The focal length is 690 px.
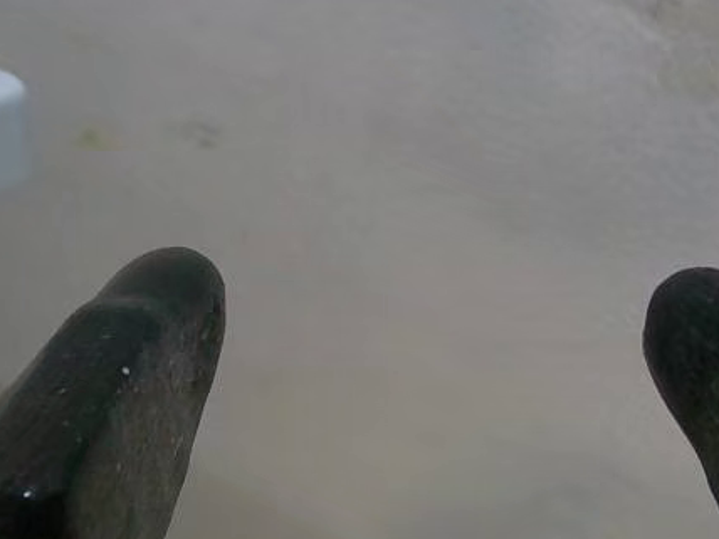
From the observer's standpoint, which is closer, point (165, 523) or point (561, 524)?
point (165, 523)

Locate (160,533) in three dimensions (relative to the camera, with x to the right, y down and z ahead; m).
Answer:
(-0.023, 0.031, 0.082)

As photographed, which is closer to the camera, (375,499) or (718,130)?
(718,130)

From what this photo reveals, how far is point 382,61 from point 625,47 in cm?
11.6

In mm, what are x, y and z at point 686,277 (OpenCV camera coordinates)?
(47, 1, 94)

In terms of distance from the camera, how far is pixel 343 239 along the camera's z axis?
389mm

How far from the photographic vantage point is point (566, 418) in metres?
0.398

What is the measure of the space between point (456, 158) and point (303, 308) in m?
0.137

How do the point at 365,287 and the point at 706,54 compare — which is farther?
the point at 365,287

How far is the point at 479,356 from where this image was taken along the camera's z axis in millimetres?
397

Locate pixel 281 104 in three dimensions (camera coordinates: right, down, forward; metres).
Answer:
(-0.041, -0.089, 0.363)

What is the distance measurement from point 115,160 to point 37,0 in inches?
3.85

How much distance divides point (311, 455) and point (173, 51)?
0.276 meters

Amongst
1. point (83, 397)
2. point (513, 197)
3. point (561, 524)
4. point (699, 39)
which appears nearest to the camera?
point (83, 397)

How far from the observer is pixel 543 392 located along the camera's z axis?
39.5cm

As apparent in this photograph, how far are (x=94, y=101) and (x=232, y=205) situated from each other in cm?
10.1

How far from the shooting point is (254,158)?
0.383m

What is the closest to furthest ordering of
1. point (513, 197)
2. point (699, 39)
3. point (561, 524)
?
point (699, 39) < point (513, 197) < point (561, 524)

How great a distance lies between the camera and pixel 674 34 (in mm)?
289

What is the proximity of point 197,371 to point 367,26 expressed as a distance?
275 mm

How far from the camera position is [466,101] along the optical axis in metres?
0.331

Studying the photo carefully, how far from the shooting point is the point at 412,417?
43.2cm

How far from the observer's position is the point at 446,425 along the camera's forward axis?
427 millimetres
